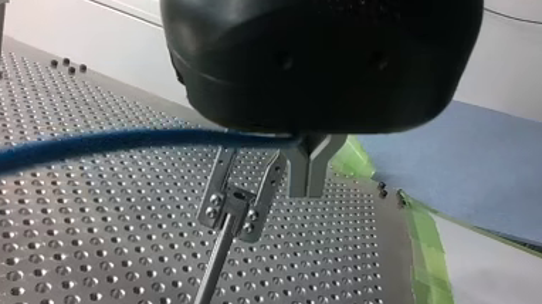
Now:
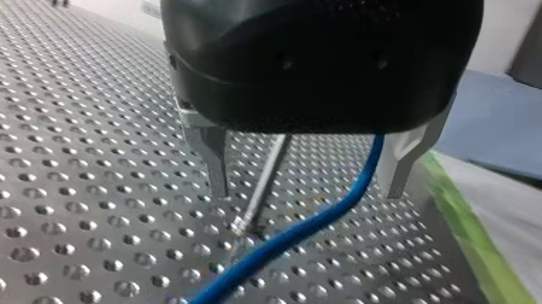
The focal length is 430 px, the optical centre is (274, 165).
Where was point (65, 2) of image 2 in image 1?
[83, 67]
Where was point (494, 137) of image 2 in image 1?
[519, 199]
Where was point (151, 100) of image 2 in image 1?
[131, 198]
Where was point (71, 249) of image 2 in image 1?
out of view
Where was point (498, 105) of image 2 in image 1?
[531, 159]
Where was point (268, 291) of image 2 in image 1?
out of view
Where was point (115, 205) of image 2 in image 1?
out of view
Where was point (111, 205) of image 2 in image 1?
out of view
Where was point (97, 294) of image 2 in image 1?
out of view
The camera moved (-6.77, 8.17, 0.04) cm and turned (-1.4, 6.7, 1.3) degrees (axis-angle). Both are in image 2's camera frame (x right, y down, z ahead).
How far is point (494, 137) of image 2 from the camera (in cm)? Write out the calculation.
Same point in image 1: (519, 199)
Lens distortion: small
With the camera's turn undone = (519, 199) rotated by (1.4, -6.7, -1.3) degrees = (457, 182)
Shift in y = 182 - 137 = 45 px
Pixels from centre = 182 - 165 = 17 px
Depth = (focal length · move down - pixels from centre · move ahead) / shift = (430 · 8.17 - 17 · 0.04) / 45 = (3513.1 - 0.68) / 45 = 3512.42 / 45 = 78.1 cm
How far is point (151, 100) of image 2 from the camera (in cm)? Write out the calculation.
Same point in image 1: (131, 198)
Lens distortion: small
With the camera's turn undone = (131, 198) rotated by (1.4, -6.7, -1.3) degrees = (74, 193)
Shift in y = 193 - 100 = 93 px
Pixels from centre = 193 - 165 = 28 px
Depth = (focal length · move down - pixels from centre · move ahead) / shift = (430 · 8.17 - 28 · 0.04) / 93 = (3513.1 - 1.12) / 93 = 3511.98 / 93 = 37.8 cm
